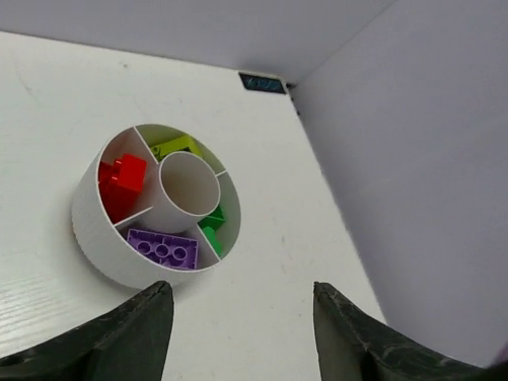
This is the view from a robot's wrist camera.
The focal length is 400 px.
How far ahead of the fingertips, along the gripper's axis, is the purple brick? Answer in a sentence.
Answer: For the fingertips to be even with the purple brick, the arm must advance 0.144m.
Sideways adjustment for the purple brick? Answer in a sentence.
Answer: The lateral shift required before the jaws line up with the purple brick is 0.072m left.
